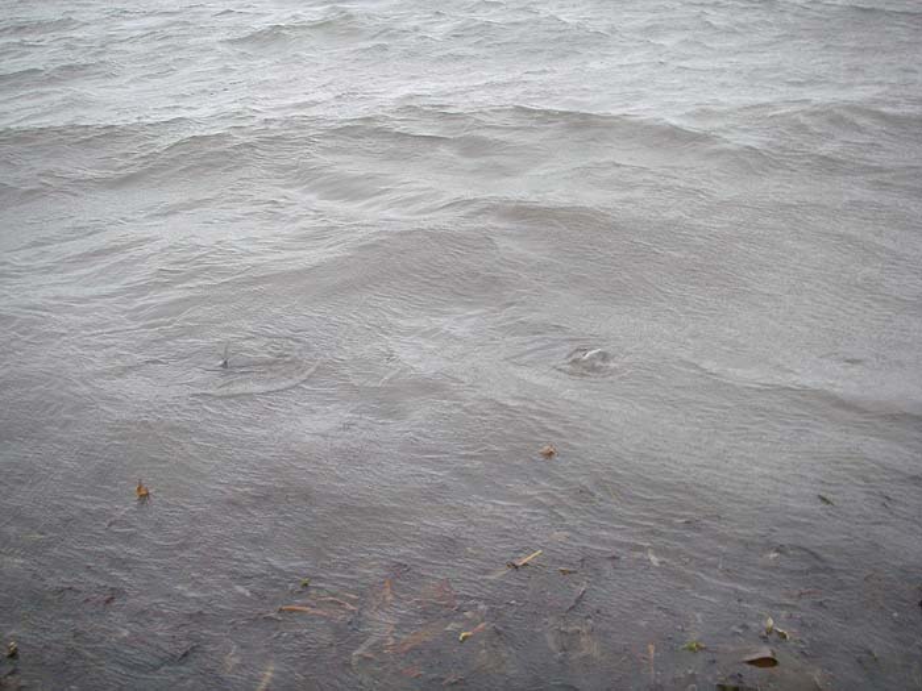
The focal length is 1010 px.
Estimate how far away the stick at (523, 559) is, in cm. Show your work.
Opposite edges: (508, 567), (543, 551)
Real size ≈ 8.5 cm
Apparent size = √((543 - 508)² + (567 - 551)²) = 38 px
Distance from the camera = focal length · real size / apparent size = 1010 · 8.5 / 38 = 225.9 cm
